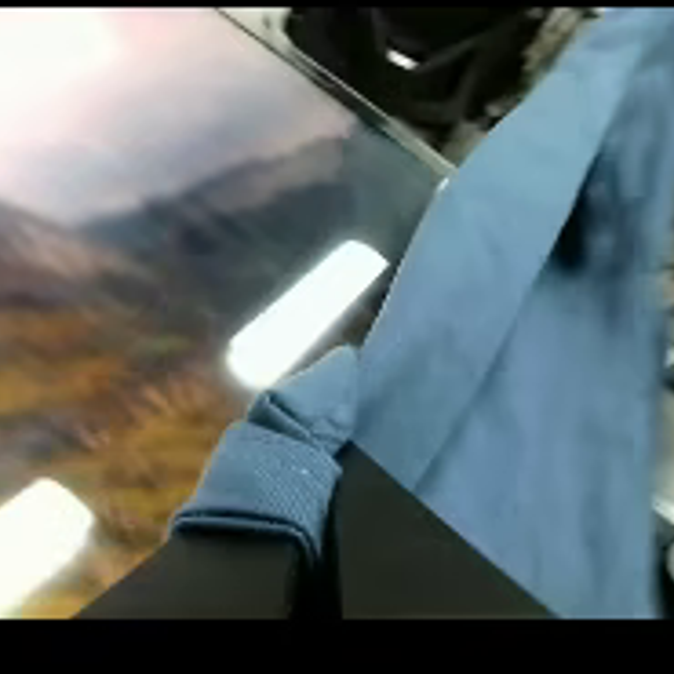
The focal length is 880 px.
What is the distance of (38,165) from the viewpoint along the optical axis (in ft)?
2.80

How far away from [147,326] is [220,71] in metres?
0.48

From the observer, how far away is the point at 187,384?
77.1cm

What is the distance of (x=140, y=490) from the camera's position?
67.8cm

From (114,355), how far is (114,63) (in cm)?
44.1

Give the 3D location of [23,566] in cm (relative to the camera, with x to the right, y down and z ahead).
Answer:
(-21.5, 15.8, 59.8)

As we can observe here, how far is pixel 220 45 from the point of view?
1174mm

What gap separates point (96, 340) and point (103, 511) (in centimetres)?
16.8

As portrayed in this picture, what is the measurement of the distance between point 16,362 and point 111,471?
4.74 inches

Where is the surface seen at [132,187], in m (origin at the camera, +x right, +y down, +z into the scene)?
(-0.212, -0.155, 0.902)

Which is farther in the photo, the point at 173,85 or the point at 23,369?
the point at 173,85

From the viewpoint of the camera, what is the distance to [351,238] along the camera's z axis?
3.384 ft

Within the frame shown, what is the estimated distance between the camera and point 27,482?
63.9cm

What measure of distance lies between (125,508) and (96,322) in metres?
0.18

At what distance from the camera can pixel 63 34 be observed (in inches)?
39.94

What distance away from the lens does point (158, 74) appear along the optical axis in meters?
1.06

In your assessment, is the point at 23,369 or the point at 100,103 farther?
the point at 100,103

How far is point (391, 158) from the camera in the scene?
3.918ft

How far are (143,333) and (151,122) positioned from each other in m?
0.32

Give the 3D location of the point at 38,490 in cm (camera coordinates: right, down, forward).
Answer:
(-22.0, 11.3, 64.0)

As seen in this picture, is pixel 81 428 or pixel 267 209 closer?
pixel 81 428
